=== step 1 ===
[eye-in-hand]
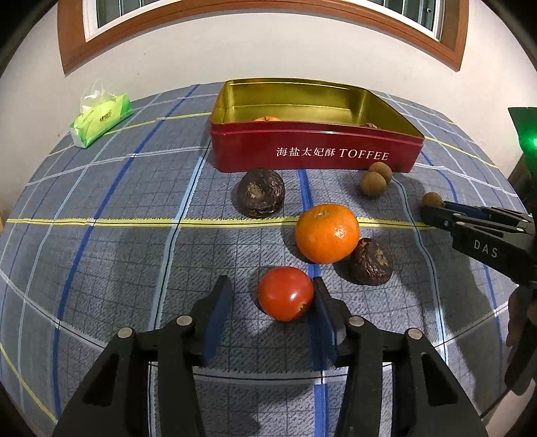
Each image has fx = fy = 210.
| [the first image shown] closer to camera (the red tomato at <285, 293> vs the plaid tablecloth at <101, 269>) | red tomato |
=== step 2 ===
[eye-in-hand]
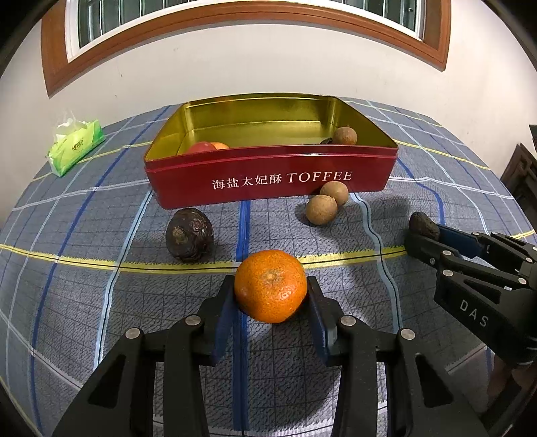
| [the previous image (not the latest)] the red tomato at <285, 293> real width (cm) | 3.1 |
